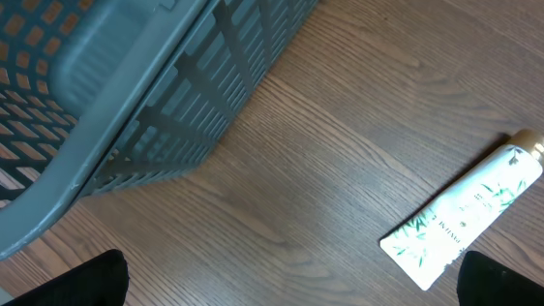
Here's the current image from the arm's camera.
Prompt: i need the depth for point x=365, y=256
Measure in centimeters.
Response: Approx. 37.6 centimeters.

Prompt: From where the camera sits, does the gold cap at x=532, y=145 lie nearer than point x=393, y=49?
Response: Yes.

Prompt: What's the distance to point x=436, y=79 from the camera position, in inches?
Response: Approx. 15.4 inches.

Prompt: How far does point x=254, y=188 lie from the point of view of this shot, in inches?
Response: Approx. 15.8 inches.

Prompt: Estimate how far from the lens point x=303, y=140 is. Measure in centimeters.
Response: Approx. 40.1 centimeters.

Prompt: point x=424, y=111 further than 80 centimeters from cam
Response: No.

